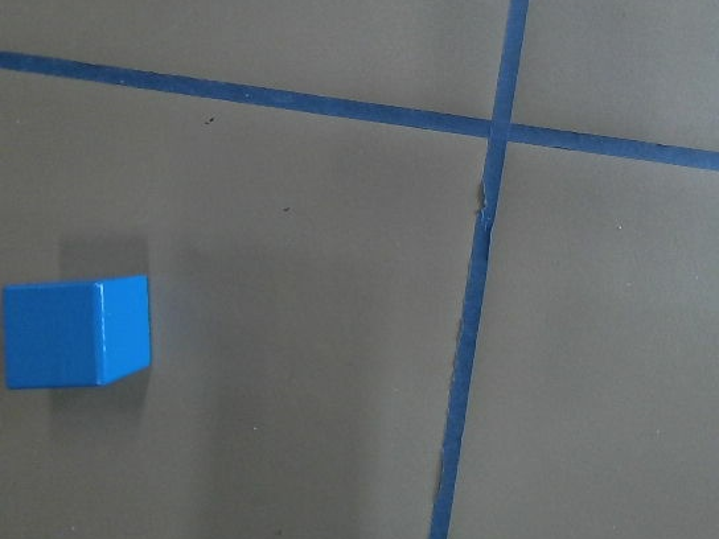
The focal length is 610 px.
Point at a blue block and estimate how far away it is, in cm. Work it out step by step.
Location: (74, 333)
Opposite edges: (74, 282), (79, 385)
Size in the image = sqrt((79 - 74)^2 + (385 - 282)^2) = 103 px
Actual size: about 4.9 cm
Distance = focal length * actual size / size in the image = 610 * 4.9 / 103 = 29.0 cm
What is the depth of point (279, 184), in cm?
34.0
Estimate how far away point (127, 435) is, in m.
0.341
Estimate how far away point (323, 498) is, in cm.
33.9
